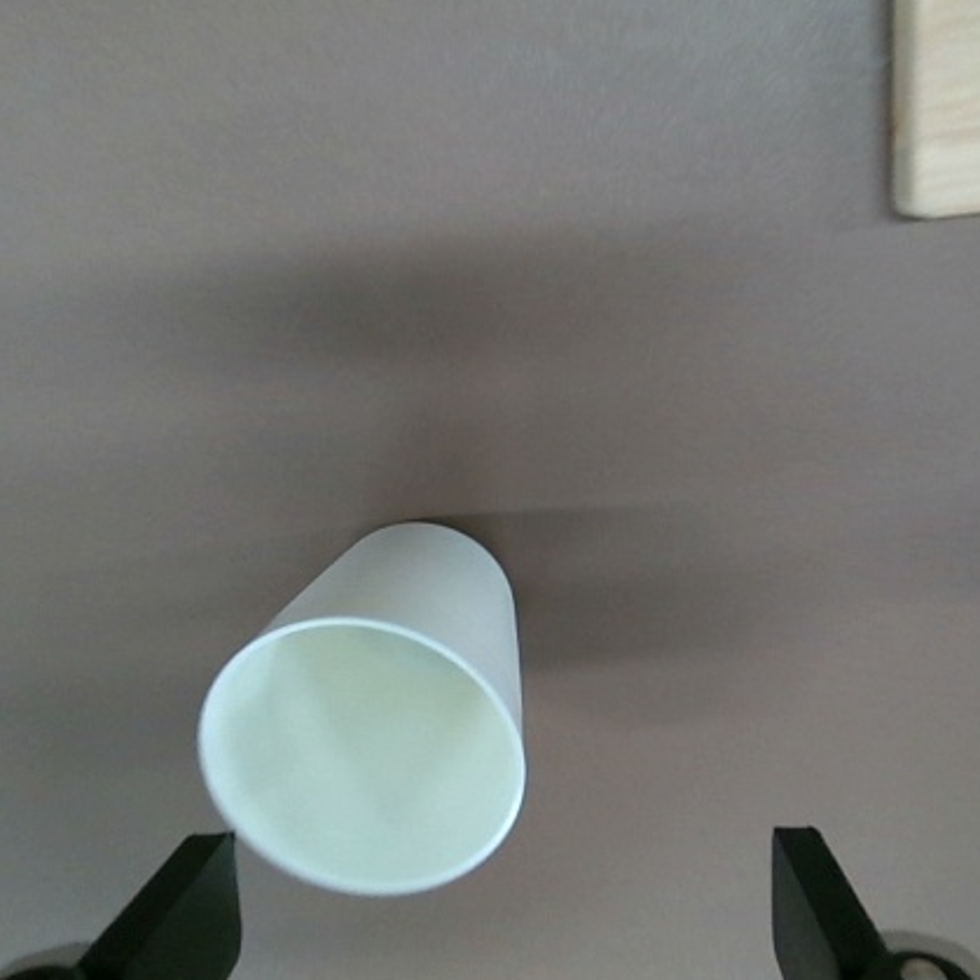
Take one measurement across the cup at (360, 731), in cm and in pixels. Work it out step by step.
Physical size ≈ 8.8 cm
Endpoints: (348, 551), (371, 894)
Size in pixels = √((371 − 348)² + (894 − 551)²) = 344 px
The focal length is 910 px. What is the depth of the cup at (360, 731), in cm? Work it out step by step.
Depth = focal length × physical size / size in pixels = 910 × 8.8 / 344 = 23.3 cm
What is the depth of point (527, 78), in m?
0.225
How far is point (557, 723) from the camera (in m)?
0.295
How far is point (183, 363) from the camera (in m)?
0.255
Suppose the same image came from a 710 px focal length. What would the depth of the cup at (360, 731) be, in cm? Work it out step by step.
Depth = focal length × physical size / size in pixels = 710 × 8.8 / 344 = 18.2 cm
